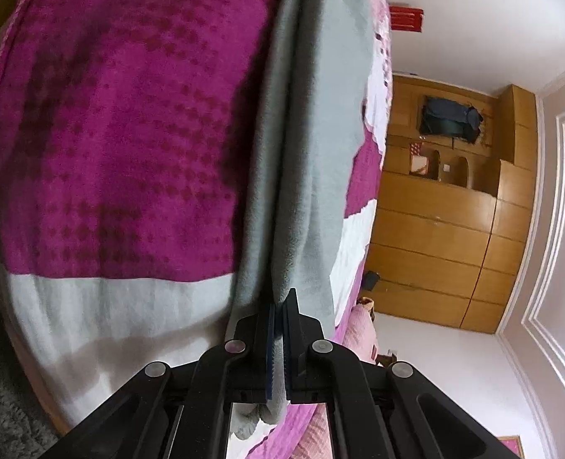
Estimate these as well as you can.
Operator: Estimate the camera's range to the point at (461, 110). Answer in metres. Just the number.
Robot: 2.380
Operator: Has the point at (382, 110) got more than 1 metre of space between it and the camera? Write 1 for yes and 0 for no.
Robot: 0
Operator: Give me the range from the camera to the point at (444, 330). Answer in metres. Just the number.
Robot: 2.426
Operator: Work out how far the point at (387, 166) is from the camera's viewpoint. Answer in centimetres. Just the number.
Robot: 262.1
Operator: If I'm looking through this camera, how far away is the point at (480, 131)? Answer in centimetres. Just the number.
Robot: 242.7
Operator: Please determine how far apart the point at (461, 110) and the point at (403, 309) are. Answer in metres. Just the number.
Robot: 2.570
